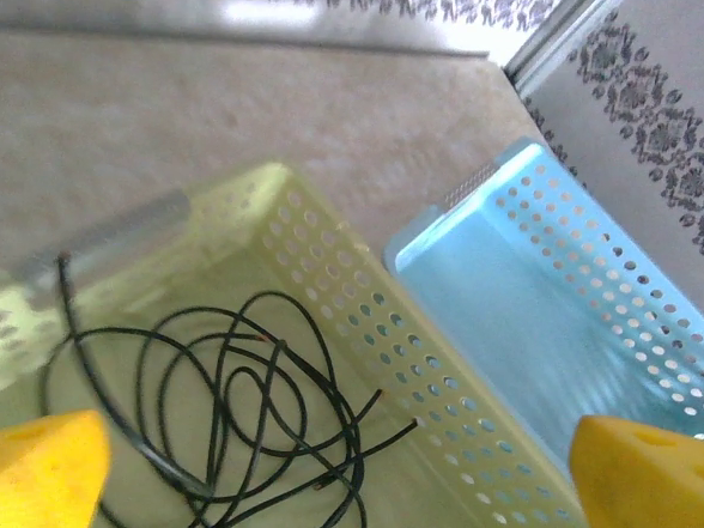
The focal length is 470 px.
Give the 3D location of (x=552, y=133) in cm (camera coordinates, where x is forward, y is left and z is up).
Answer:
(62.7, -26.3, 17.2)

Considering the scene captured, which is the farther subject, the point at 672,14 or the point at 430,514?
the point at 672,14

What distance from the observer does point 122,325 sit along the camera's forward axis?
26.0cm

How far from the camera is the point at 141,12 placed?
36.2 cm

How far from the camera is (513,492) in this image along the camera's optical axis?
265 millimetres

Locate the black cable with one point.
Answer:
(242, 435)

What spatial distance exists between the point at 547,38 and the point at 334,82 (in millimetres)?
310

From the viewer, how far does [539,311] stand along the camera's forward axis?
1.343ft

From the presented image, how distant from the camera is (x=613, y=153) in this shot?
0.57 metres

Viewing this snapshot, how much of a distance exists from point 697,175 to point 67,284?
579mm

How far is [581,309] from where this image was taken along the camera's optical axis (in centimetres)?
42.4

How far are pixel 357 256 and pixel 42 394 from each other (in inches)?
6.84

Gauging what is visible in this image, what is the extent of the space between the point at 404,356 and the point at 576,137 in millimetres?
466

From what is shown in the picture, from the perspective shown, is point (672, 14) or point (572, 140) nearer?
point (672, 14)

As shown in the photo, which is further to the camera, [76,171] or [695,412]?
[695,412]

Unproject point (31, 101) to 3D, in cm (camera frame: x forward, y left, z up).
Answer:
(30.1, 21.2, 10.8)

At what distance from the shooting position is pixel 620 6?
532 millimetres

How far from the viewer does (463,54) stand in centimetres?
56.8
